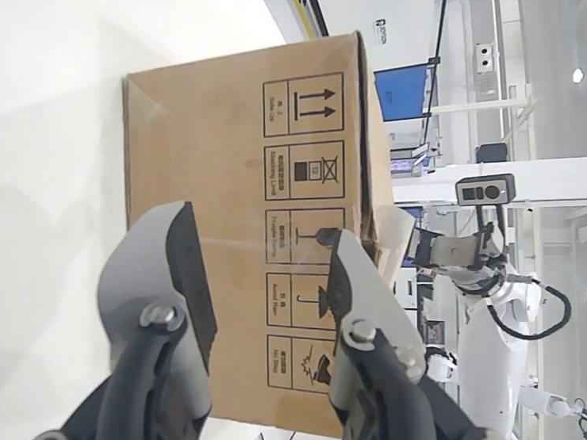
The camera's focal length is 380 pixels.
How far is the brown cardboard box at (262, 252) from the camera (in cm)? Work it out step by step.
Actual size ~ 22.6 cm
Opposite edges: (250, 52), (273, 425)
Apparent size = sqrt((273 - 250)**2 + (425 - 52)**2) = 374 px
Distance from the camera = focal length * actual size / apparent size = 380 * 22.6 / 374 = 23.0 cm
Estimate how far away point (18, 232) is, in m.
0.191
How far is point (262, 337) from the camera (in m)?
0.228
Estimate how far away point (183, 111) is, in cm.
24.4
